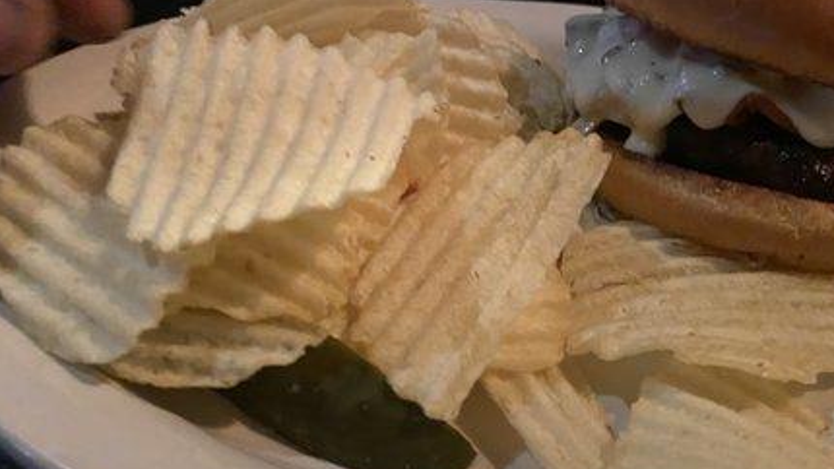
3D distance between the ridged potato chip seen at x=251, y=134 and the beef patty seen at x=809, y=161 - 15.2 cm
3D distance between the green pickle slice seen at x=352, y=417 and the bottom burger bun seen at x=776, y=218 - 13.7 cm
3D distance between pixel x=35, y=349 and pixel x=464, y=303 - 9.5 cm
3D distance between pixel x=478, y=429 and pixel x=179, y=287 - 8.1 cm
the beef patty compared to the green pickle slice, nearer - the green pickle slice
